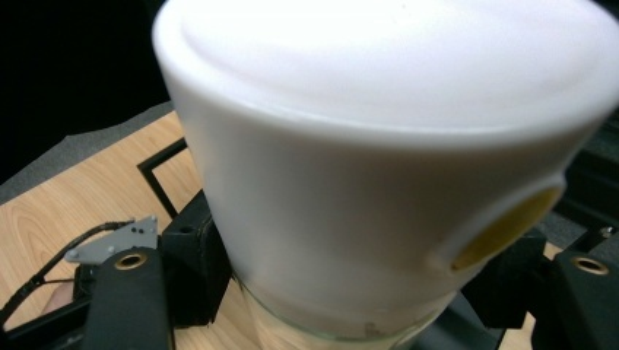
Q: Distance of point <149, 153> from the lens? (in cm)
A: It's roughly 52 cm from the lens.
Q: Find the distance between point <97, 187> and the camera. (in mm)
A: The camera is 462 mm from point <97, 187>.
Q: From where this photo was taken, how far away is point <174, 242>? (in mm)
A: About 71 mm.
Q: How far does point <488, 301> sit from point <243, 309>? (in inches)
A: ~13 in
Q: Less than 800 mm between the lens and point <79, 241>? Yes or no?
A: yes
